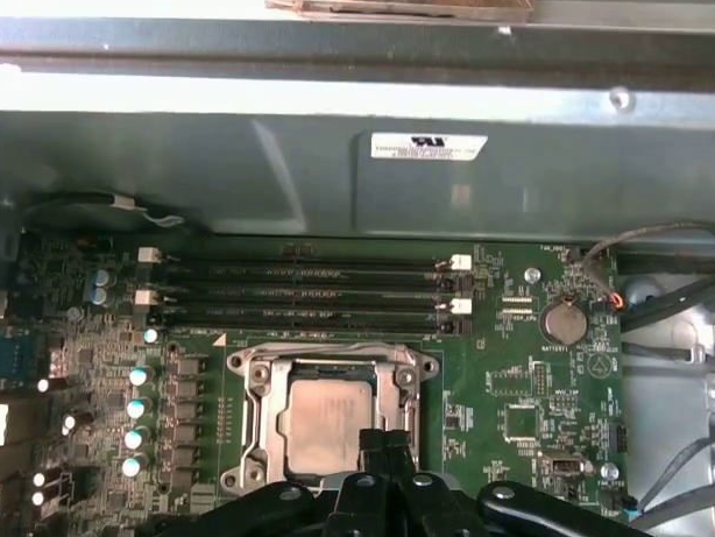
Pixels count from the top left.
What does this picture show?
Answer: It shows the inside of a metal computer case with a green circuit board, and a black gripper reaching in from the bottom edge.
Need depth of the cpu @ (323,422) from the camera. Roughly is fine.
Answer: Roughly 21 cm from the viewpoint.
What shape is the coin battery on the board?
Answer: Round, like a disc.
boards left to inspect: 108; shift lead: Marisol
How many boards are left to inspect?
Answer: 108 boards
Please tell me the depth of pixel (579,454) as seen from the camera. Roughly is fine.
Answer: 22 cm from the camera.
What depth would a depth sensor at the camera report for pixel (34,23)? Roughly is fine.
Answer: Close to 9 cm.
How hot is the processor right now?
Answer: I can't tell from the photo.
